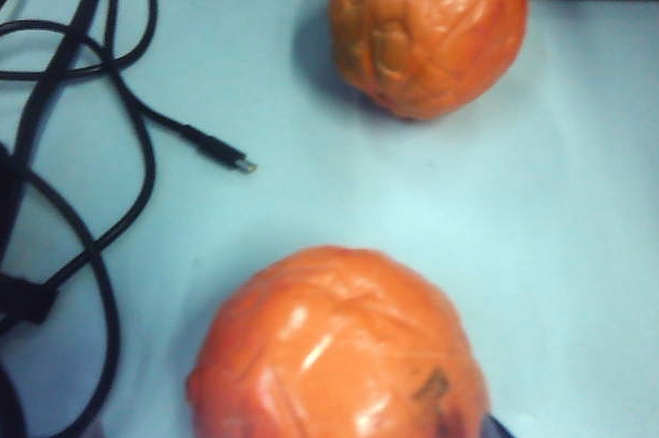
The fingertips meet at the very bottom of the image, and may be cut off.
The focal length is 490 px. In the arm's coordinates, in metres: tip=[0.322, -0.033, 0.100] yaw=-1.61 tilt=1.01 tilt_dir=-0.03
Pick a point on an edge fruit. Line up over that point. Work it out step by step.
Edge fruit: at (338, 371)
Where the gripper would land: (290, 426)
Gap right in the image: about 0.010 m
Gap up in the image: about 0.010 m
Image right, in the arm's axes = (cos(yaw), sin(yaw)) = (cos(-1.61), sin(-1.61)) = (-0.039, -0.999)
Image up, in the arm's axes = (-sin(yaw), cos(yaw)) = (0.999, -0.039)
Move = gap right * image right + gap up * image up = 0.010 * (-0.039, -0.999) + 0.010 * (0.999, -0.039) = (0.010, -0.010) m
New position = tip + move = (0.322, -0.033) + (0.010, -0.010) = (0.332, -0.043) m
Distance to move = sqrt(0.010^2 + (-0.010)^2) = 0.014 m
Lined up before moving (within 0.02 m)? 0.014 < 0.02, so yes
